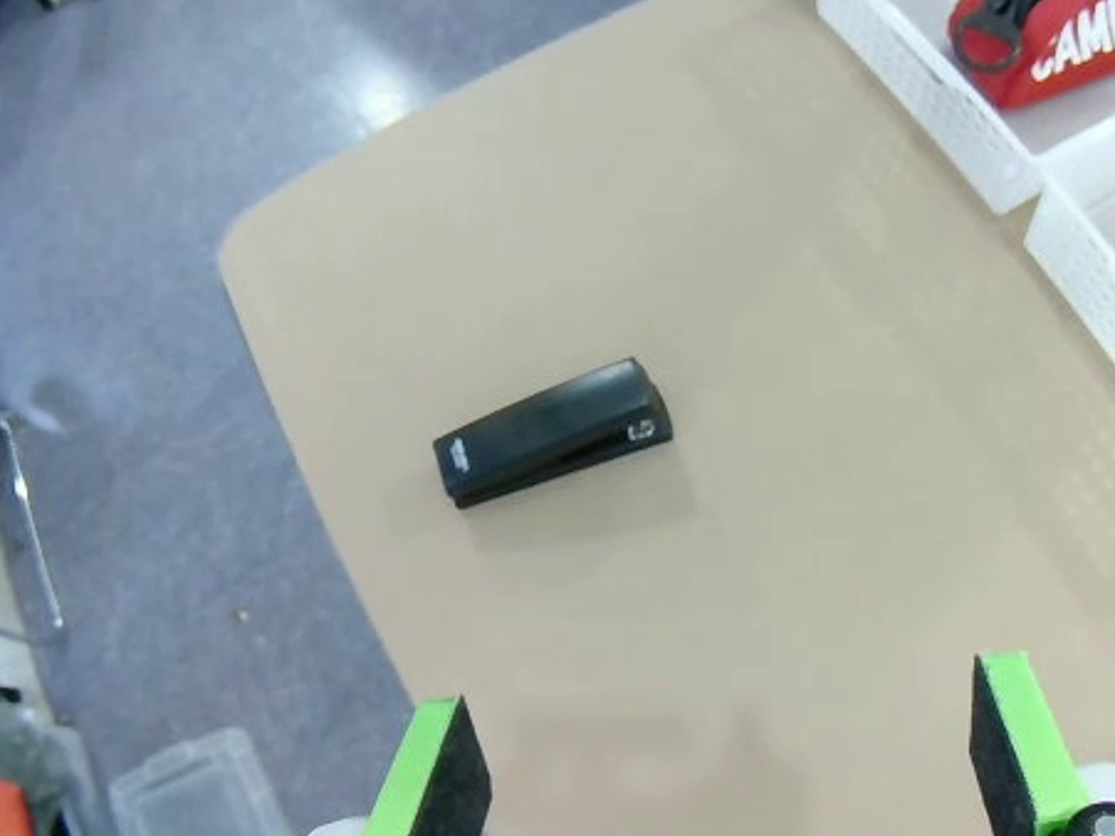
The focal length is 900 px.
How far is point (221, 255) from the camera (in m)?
0.522
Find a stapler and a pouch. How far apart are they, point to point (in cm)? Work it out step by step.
Stapler: pixel (559, 434), depth ≈ 43.0 cm
Pouch: pixel (1086, 11), depth ≈ 47.7 cm
Difference in the image plane ≈ 41.7 cm
Depth difference = 47.7 - 43.0 = 4.7 cm
Total distance = √(difference in the image plane² + depth difference²) = √(41.7² + 4.7²) = 42.0 cm
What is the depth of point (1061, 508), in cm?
45.1
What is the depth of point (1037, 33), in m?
0.462
